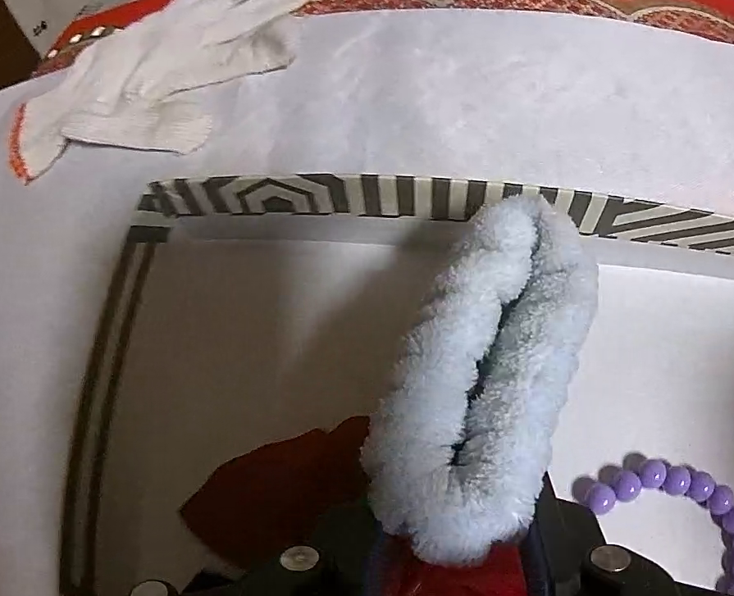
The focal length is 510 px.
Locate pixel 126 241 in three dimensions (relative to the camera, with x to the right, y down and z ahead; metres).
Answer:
(-0.075, -0.018, 0.144)

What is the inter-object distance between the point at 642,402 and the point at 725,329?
4.5cm

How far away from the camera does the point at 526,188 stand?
0.440 ft

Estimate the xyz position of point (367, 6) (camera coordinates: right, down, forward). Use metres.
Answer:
(-0.006, -0.158, 0.242)

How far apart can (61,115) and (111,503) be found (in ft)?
0.66

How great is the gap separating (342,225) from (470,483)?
0.329 ft

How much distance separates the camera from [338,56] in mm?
223

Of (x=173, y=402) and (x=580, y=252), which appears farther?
(x=173, y=402)

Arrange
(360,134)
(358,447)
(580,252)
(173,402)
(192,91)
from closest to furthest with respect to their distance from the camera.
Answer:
1. (580,252)
2. (358,447)
3. (173,402)
4. (360,134)
5. (192,91)

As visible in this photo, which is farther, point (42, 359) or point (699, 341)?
point (42, 359)

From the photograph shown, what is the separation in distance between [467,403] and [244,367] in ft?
0.28

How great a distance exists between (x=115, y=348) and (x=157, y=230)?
4.2 centimetres

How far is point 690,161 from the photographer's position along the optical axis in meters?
0.18

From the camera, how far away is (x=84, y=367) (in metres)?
0.13

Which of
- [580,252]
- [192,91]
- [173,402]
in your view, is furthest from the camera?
[192,91]

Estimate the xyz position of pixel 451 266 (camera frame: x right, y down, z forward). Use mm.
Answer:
(18, -7, 106)

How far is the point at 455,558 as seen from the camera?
80mm

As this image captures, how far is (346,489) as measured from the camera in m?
0.12

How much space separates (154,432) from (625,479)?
0.15 meters

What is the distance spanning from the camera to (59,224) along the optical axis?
201 millimetres

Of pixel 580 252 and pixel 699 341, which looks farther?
pixel 699 341

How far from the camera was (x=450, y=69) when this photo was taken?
21.2cm

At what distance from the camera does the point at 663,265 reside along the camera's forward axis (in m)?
0.15
